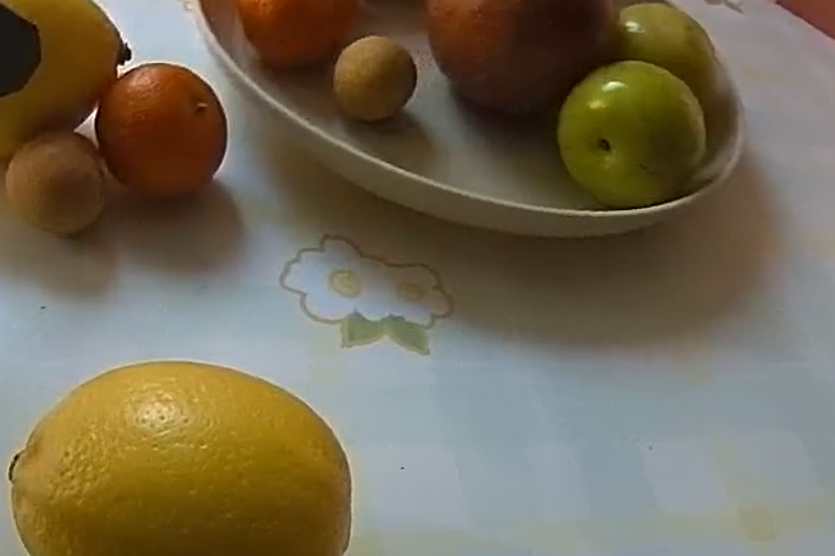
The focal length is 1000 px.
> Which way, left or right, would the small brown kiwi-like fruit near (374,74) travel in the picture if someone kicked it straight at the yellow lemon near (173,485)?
left
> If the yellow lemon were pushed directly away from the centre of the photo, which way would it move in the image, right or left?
left
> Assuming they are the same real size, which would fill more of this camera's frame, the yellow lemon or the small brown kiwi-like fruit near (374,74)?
the yellow lemon
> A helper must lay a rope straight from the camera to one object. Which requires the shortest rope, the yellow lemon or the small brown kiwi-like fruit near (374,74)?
the yellow lemon
